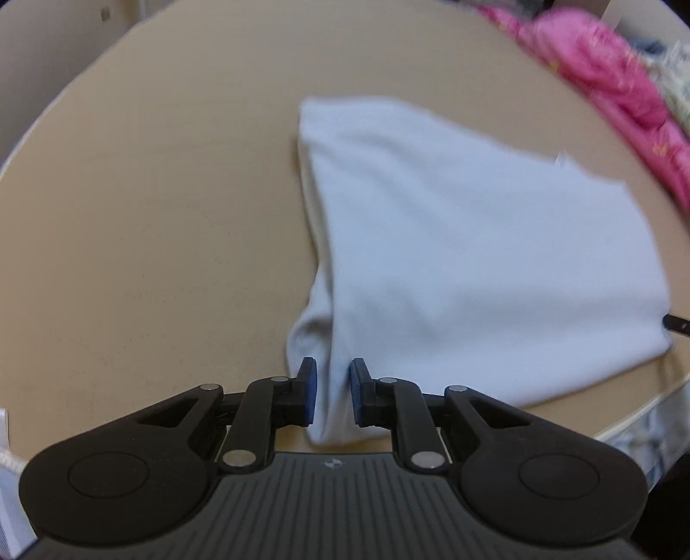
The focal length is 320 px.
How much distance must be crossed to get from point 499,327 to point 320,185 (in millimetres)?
148

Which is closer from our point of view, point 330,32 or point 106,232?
point 106,232

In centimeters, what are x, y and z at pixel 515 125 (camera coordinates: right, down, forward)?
(25.2, -24.0, 37.4)

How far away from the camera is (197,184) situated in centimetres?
20.9

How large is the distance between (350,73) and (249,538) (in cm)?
43.1

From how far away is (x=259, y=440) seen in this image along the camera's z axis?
6.8 cm

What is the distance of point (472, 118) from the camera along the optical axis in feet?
1.126

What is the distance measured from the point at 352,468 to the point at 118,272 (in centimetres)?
18.4

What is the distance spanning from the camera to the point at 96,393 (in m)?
0.131

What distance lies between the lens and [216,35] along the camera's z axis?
0.350m

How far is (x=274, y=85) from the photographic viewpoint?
0.290 meters

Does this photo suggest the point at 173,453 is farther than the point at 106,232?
No

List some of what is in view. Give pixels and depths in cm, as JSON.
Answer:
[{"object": "white garment", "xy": [474, 259], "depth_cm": 20.3}, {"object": "tan tabletop", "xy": [150, 215], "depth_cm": 18.9}]

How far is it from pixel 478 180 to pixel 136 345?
0.276 meters

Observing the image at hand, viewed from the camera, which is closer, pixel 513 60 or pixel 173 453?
pixel 173 453

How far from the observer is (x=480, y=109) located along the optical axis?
36.6cm

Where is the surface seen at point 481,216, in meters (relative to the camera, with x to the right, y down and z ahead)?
(0.104, -0.055, 0.223)

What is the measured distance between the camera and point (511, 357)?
18.2 cm
